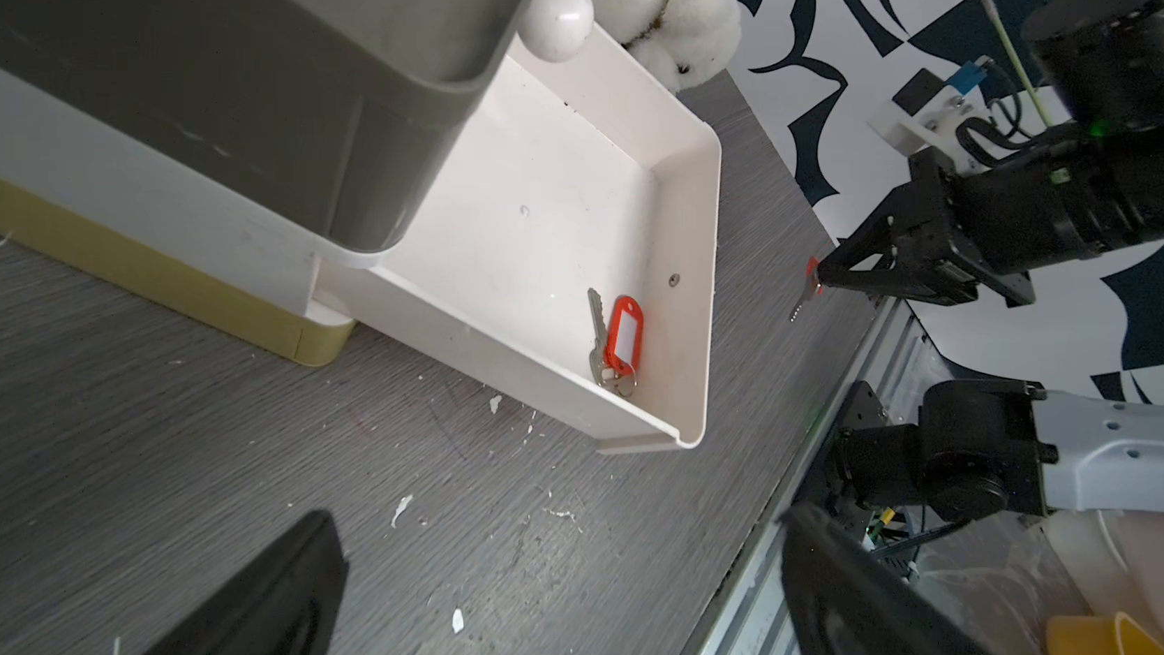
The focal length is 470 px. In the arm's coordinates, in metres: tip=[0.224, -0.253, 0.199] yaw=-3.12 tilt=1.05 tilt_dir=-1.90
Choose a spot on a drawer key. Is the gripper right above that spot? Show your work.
Drawer key: at (618, 341)
Where the gripper would land: (369, 537)
Gap right in the picture ≈ 0.108 m
Gap up in the picture ≈ 0.093 m
Picture right, in the arm's axes = (cos(yaw), sin(yaw)) = (cos(-3.12), sin(-3.12)) = (-1.000, -0.022)
Picture up, in the arm's axes = (-sin(yaw), cos(yaw)) = (0.022, -1.000)
Move = gap right × picture right + gap up × picture up = 0.108 × (-1.000, -0.022) + 0.093 × (0.022, -1.000) = (-0.106, -0.095) m
Goal = tip + move = (0.224, -0.253) + (-0.106, -0.095) = (0.118, -0.348) m
Distance to move = √((-0.106)² + (-0.095)²) = 0.142 m
Lined up (within 0.02 m)? 0.142 ≥ 0.02, so no
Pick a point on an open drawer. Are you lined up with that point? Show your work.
Open drawer: at (708, 218)
Where the gripper would land: (369, 537)
Gap right in the picture ≈ 0.151 m
Gap up in the picture ≈ 0.162 m
Picture right, in the arm's axes = (cos(yaw), sin(yaw)) = (cos(-3.12), sin(-3.12)) = (-1.000, -0.022)
Picture up, in the arm's axes = (-sin(yaw), cos(yaw)) = (0.022, -1.000)
Move = gap right × picture right + gap up × picture up = 0.151 × (-1.000, -0.022) + 0.162 × (0.022, -1.000) = (-0.147, -0.165) m
Goal = tip + move = (0.224, -0.253) + (-0.147, -0.165) = (0.077, -0.418) m
Distance to move = √((-0.147)² + (-0.165)²) = 0.221 m
Lined up (within 0.02 m)? 0.221 ≥ 0.02, so no
